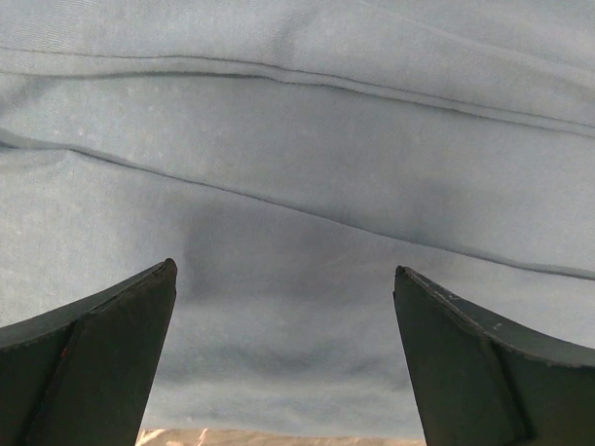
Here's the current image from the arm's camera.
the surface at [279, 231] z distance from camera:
7 in
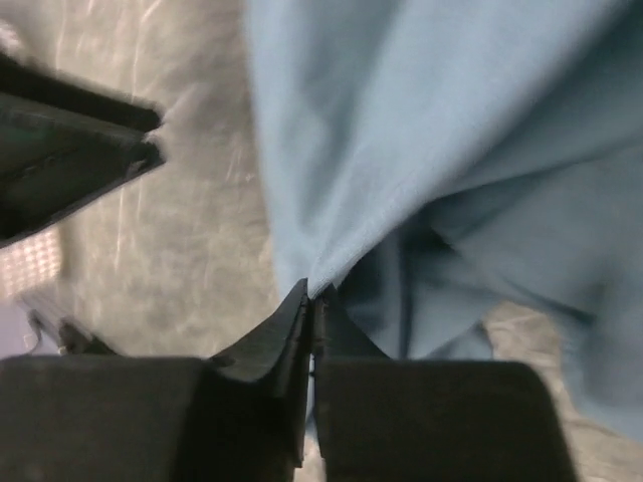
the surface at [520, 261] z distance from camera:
6 in
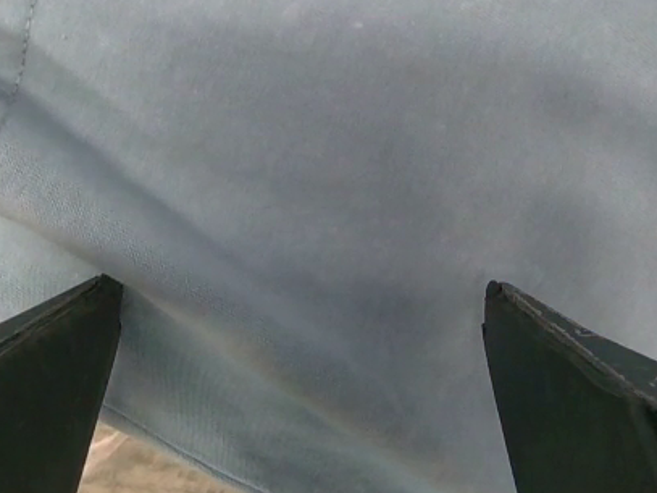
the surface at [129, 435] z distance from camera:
7 in
